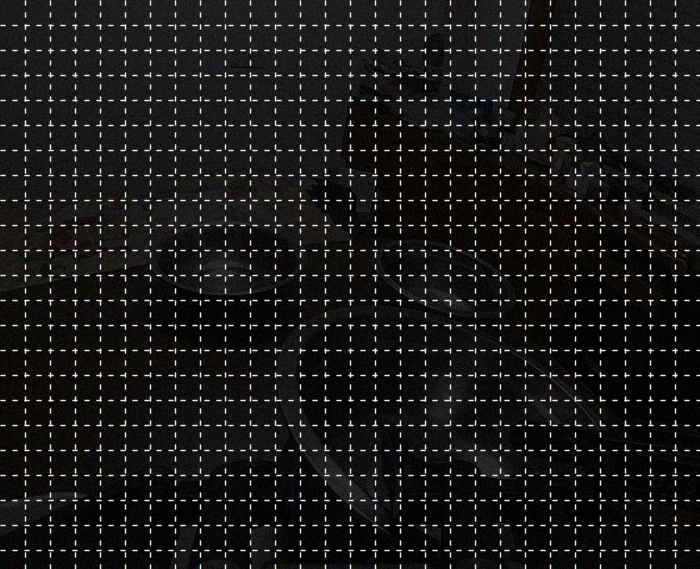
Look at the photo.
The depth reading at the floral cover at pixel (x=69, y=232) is 100.4 cm.
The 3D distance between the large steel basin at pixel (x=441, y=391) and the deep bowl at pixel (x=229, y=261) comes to 24.6 cm.
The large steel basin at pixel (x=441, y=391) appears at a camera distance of 23.8 cm.
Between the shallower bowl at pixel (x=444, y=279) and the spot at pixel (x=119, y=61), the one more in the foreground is the shallower bowl at pixel (x=444, y=279).
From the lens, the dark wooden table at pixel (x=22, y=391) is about 23.1 cm away.
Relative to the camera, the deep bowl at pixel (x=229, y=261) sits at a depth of 40.2 cm.
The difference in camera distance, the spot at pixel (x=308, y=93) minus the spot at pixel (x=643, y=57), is 87.9 cm.
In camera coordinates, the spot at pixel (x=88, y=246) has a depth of 95.4 cm.
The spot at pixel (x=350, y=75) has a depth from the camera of 220.9 cm.
